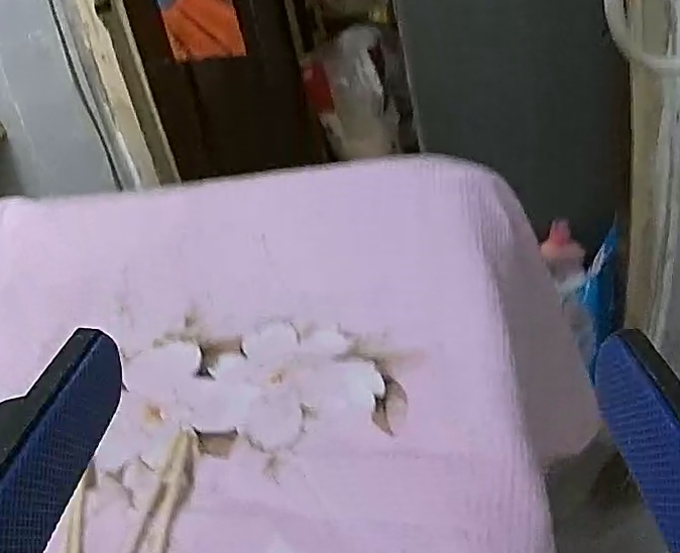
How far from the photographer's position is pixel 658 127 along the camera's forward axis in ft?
2.260

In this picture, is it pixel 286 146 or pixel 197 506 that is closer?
pixel 197 506

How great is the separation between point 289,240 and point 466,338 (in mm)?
162

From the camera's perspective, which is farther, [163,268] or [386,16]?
[386,16]

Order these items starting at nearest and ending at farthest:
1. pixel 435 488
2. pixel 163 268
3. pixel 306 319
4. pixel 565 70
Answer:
pixel 435 488 < pixel 306 319 < pixel 163 268 < pixel 565 70

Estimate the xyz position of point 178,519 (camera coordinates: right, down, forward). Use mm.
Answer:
(-74, 116, 268)

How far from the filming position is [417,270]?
0.375 meters

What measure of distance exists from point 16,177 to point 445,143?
773 millimetres

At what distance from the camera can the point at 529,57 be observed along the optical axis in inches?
39.83

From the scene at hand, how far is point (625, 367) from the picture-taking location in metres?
0.103

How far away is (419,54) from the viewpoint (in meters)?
1.037

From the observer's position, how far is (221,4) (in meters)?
1.472

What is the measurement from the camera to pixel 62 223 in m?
0.511

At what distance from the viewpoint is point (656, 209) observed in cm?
76.1

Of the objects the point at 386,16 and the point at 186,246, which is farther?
the point at 386,16

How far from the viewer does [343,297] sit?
14.76 inches

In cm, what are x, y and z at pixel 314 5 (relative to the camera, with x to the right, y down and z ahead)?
(-7.9, -79.4, 170.6)

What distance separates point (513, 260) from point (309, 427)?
17.1 centimetres

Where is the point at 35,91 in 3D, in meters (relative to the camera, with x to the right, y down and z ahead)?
(-0.454, -0.257, 0.810)

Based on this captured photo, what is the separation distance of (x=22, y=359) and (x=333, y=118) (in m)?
1.403

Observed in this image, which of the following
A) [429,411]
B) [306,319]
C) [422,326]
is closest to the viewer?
[429,411]

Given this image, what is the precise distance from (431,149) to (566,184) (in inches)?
11.03

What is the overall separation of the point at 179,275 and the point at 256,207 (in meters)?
0.083
